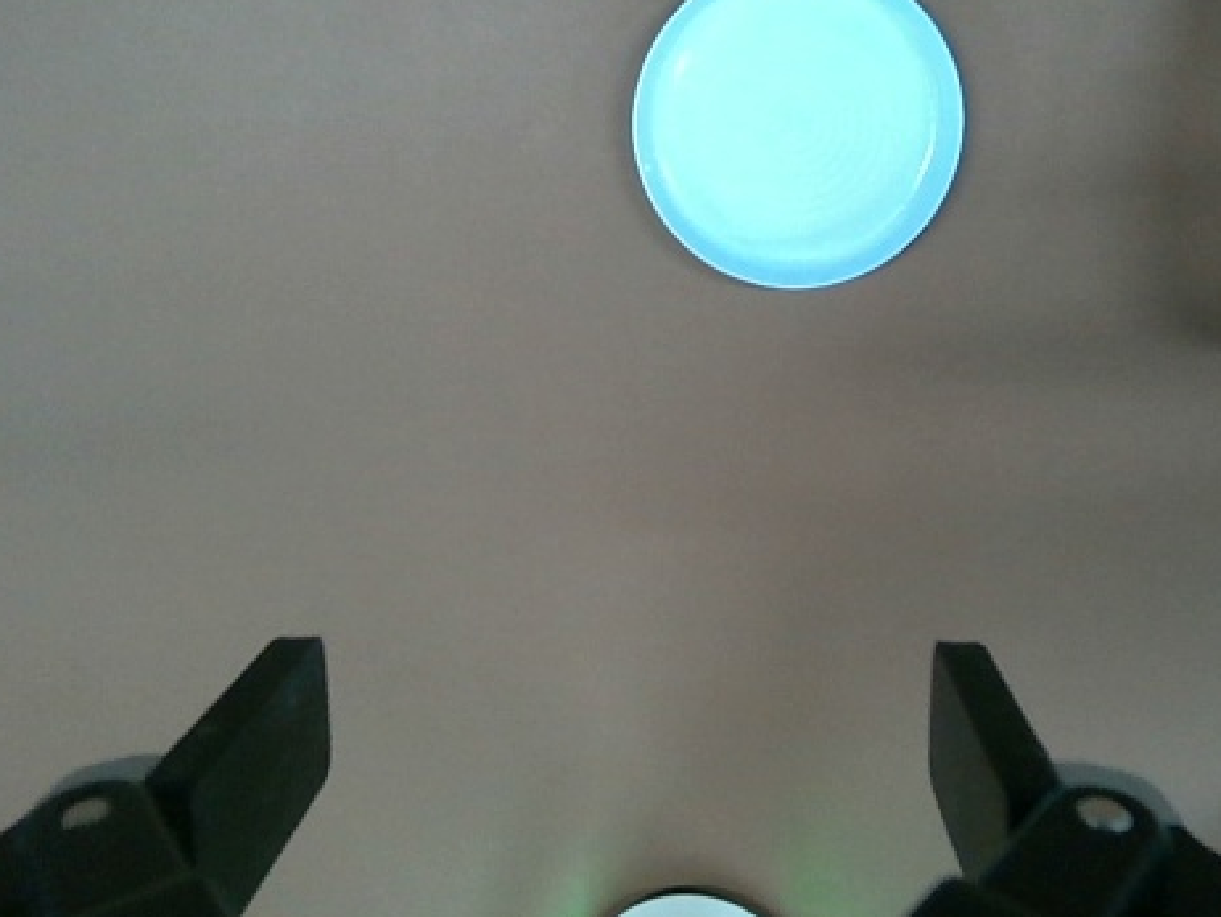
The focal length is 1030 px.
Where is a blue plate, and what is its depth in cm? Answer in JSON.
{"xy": [799, 114], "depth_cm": 58.5}
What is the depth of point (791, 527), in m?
0.649
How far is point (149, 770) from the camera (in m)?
0.116
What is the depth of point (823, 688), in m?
0.674
